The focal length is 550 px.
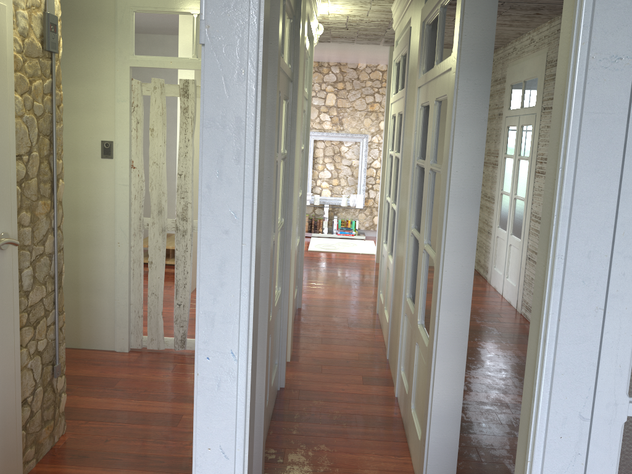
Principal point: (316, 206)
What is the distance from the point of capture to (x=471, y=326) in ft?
17.2

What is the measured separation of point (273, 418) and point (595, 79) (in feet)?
9.40

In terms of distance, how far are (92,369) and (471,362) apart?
2.91 metres

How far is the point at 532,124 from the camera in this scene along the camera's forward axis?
5.67m

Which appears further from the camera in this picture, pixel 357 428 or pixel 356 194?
pixel 356 194

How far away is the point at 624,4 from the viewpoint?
44.6 inches

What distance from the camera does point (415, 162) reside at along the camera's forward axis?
3494 mm

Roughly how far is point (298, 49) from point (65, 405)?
2687mm

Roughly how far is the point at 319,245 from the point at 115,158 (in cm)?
495

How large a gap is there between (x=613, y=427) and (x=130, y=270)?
3.64 meters

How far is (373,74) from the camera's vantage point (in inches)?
369

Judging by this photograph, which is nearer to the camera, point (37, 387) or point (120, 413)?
point (37, 387)

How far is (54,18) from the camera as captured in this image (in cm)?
270

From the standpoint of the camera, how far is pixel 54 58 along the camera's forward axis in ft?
9.00

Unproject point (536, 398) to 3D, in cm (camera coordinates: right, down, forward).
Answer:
(52, 45, 128)

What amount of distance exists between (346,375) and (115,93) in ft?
8.82

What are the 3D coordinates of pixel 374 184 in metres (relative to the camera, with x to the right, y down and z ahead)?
(1.03, -0.39, 9.63)

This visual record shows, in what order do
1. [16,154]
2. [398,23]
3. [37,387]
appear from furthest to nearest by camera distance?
1. [398,23]
2. [37,387]
3. [16,154]

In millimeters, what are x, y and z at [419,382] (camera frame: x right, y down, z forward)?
(561, 952, 2948)

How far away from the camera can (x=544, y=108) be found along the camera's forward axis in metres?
5.38

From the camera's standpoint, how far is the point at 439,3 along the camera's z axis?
114 inches

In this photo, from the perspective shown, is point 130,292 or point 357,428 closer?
point 357,428

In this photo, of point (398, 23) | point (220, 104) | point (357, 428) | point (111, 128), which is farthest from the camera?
point (398, 23)
